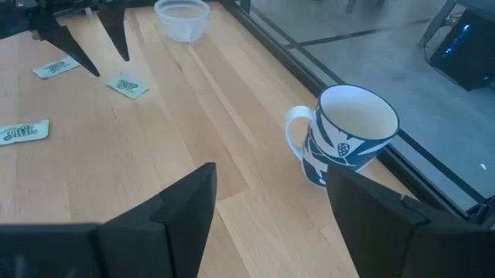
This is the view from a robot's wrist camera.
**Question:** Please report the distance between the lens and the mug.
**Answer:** Around 241 mm.

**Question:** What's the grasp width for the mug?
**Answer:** Around 119 mm.

